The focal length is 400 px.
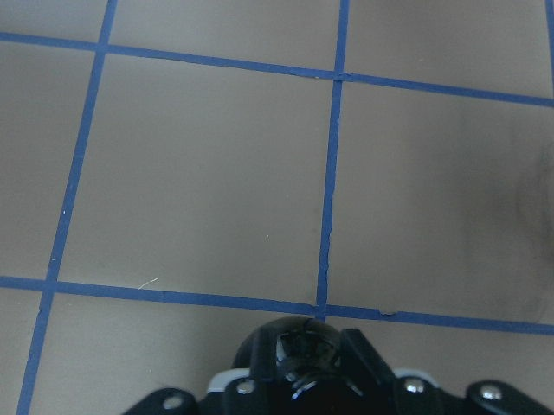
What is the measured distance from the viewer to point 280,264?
37.2 centimetres

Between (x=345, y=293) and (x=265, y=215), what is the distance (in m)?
0.104

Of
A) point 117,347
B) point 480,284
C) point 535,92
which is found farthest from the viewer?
point 535,92

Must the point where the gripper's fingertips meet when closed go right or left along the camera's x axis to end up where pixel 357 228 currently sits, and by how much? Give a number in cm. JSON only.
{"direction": "right", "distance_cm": 6.2}

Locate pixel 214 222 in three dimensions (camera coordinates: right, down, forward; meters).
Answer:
(-0.063, 0.015, 0.376)

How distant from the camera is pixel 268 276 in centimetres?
36.9

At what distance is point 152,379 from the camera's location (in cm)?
34.2

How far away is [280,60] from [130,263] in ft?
0.826

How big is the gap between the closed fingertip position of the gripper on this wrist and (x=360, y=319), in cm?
21.9

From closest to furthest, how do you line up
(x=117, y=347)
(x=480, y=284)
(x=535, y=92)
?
(x=117, y=347) → (x=480, y=284) → (x=535, y=92)

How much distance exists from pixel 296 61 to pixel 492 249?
27.4 centimetres

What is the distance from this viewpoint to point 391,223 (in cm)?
38.9

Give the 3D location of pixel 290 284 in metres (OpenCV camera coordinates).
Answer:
(0.009, 0.072, 0.369)

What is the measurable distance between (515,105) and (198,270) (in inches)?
14.65

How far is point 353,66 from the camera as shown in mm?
424

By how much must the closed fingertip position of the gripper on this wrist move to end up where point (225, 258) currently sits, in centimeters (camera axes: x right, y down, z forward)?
(-6.3, -1.0, 20.9)

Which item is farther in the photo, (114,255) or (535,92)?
(535,92)

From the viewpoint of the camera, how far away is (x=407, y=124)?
414 millimetres

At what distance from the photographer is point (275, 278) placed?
1.210 ft

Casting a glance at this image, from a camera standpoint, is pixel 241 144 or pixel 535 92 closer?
pixel 241 144

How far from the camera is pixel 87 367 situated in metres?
0.341

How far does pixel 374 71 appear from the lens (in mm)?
424

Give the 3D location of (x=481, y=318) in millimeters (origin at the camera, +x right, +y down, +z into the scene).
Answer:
(188, 105, 374)

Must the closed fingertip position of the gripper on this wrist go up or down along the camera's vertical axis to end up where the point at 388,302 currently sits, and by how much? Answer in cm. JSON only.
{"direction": "down", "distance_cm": 3.0}

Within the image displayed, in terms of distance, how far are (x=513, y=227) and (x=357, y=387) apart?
331 millimetres

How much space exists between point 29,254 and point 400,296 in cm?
33.9
